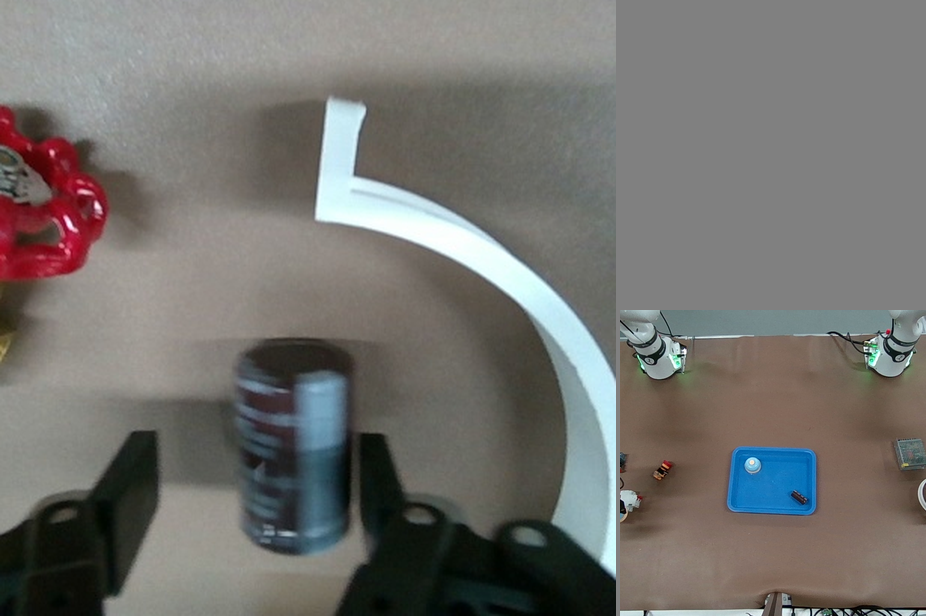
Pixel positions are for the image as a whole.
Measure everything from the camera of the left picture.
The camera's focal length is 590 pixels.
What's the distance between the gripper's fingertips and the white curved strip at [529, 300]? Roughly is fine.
~0.09 m

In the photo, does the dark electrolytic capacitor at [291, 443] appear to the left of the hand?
No

